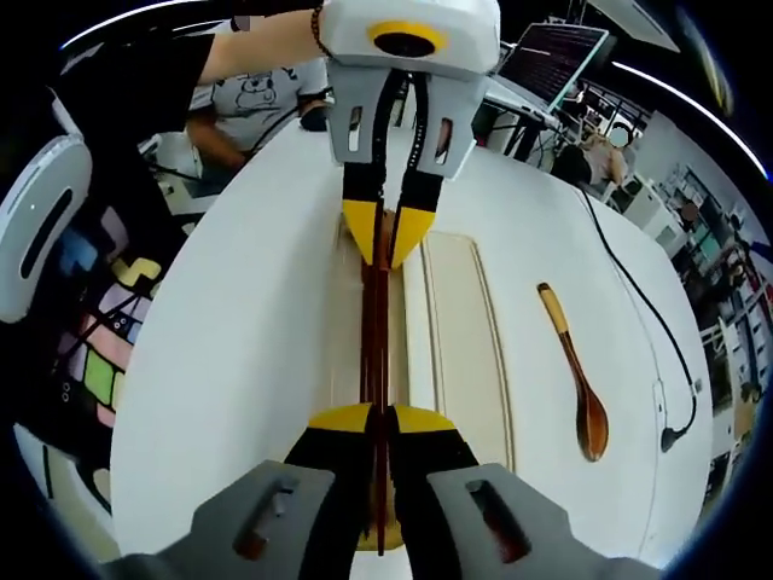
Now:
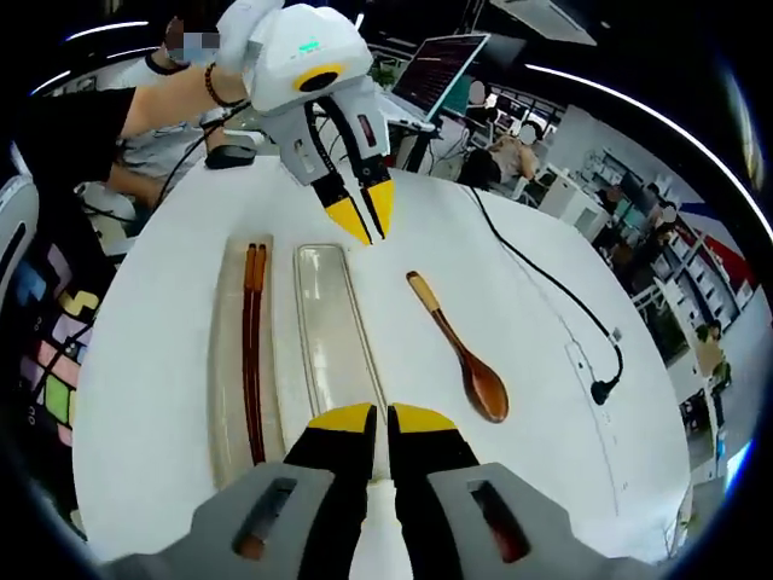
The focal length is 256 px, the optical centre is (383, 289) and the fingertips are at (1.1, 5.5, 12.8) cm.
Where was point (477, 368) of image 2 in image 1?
[592, 404]
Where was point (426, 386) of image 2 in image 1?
[546, 415]
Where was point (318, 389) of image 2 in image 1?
[446, 402]
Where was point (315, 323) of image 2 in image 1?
[448, 326]
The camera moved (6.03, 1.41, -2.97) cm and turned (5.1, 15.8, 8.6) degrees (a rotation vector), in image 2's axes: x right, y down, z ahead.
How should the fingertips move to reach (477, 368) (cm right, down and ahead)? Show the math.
In image 1: (592, 404)
Lens distortion: too large to triangulate
Estimated depth ≈ 21.4 cm
Right of the camera ≈ 8.6 cm
Down from the camera ≈ 7.2 cm
Offset = (right, down, depth) − fingertips = (8.6, 7.2, 21.4) − (1.1, 5.5, 12.8) = (7.5, 1.7, 8.6) cm
Between the fingers? no
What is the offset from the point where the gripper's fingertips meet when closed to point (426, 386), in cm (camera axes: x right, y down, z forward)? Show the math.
In image 1: (546, 415)
Lens distortion: too large to triangulate
Estimated depth ≈ 20.1 cm
Right of the camera ≈ 3.7 cm
Down from the camera ≈ 8.1 cm
Offset = (right, down, depth) − fingertips = (3.7, 8.1, 20.1) − (1.1, 5.5, 12.8) = (2.6, 2.6, 7.3) cm
Between the fingers? no
